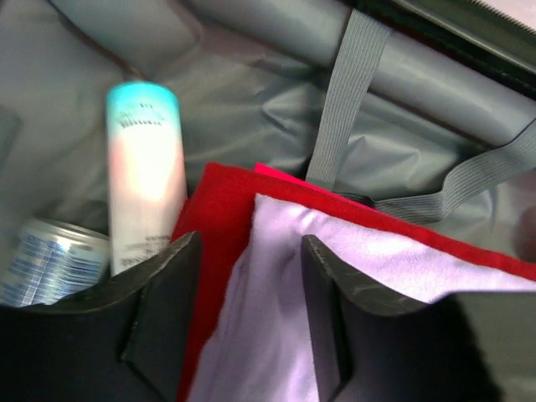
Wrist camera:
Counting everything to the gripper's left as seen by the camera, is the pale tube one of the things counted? Yes
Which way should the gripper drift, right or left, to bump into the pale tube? Left
